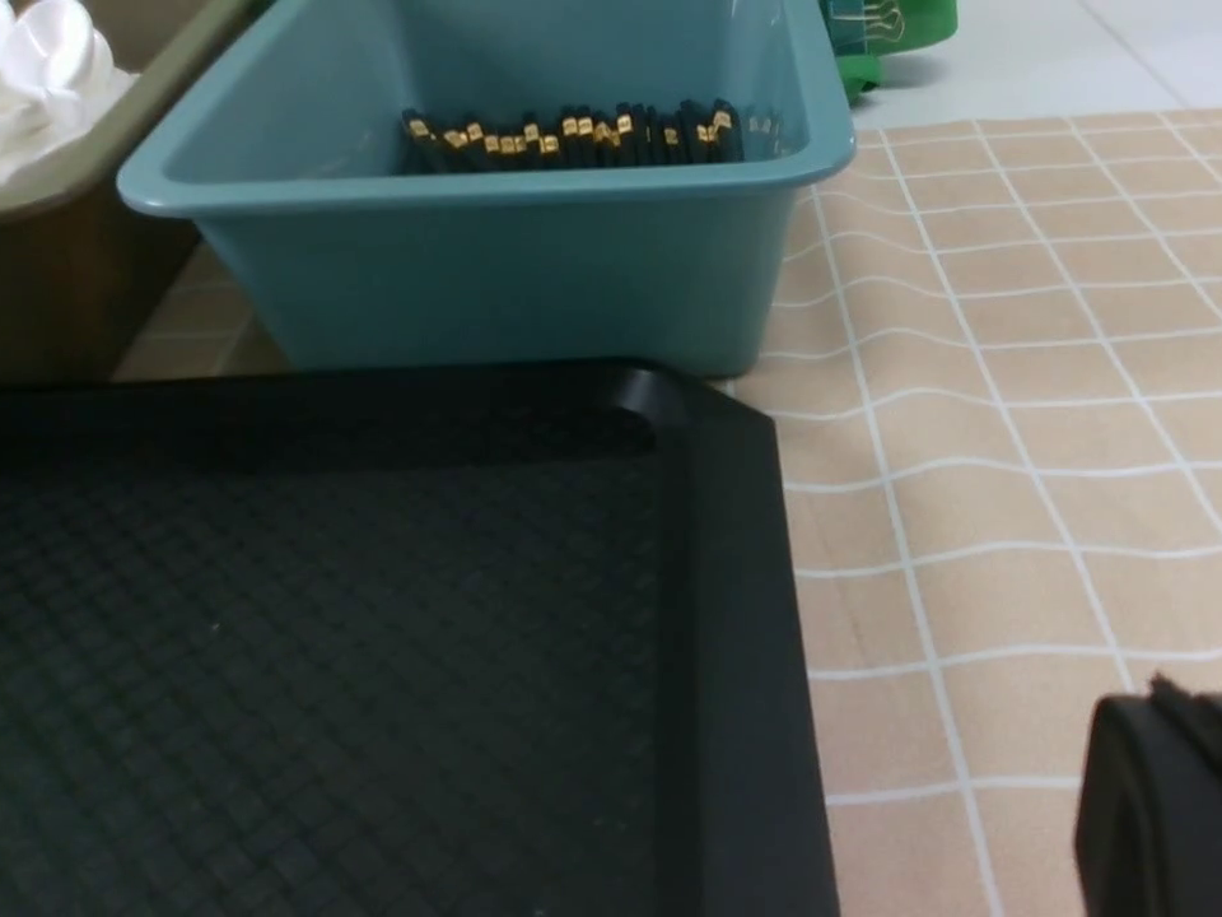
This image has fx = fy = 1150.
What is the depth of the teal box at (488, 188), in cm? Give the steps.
Actual size ≈ 20.3 cm
Opposite edges: (120, 188), (801, 188)
Size in pixels = 801 - 120 = 681 px
Distance from the camera = focal length × actual size / size in pixels = 1150 × 20.3 / 681 = 34.3 cm
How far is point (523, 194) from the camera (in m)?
0.339
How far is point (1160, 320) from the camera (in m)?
0.417
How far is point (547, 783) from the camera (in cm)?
27.4
